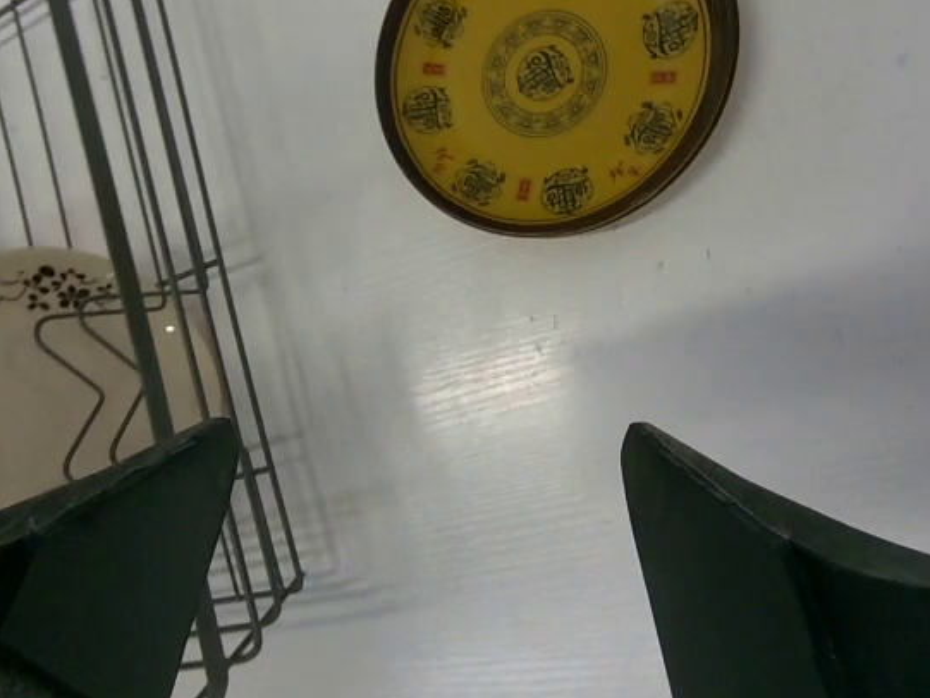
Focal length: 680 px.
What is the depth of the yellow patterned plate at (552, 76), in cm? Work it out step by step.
Physical size ~ 15.2 cm
Opposite edges: (377, 89), (728, 89)
Apparent size = 728 - 377 = 351 px
Distance from the camera = focal length * physical size / apparent size = 680 * 15.2 / 351 = 29.4 cm
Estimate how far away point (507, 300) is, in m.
0.314
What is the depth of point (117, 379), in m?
0.327
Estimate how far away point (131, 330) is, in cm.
25.1
